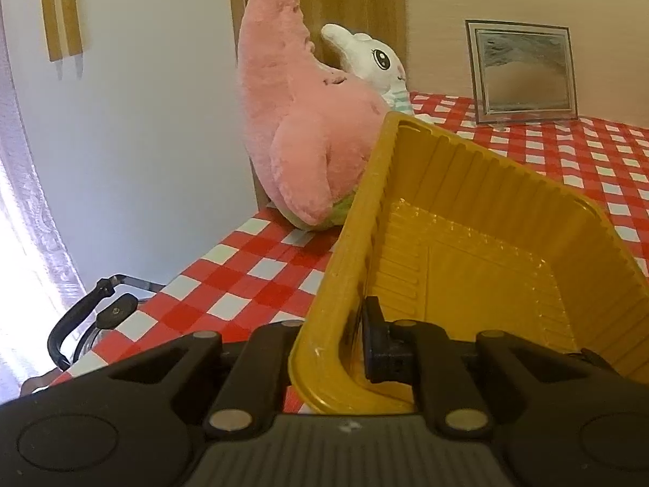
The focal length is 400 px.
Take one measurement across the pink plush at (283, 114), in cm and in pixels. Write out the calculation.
Physical size: about 11.0 cm
Edges: (246, 142), (342, 71)
Size in pixels = sqrt((342 - 246)^2 + (142 - 71)^2) = 119 px
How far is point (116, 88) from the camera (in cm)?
50.0
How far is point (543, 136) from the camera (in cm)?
59.9
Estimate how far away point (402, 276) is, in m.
0.245
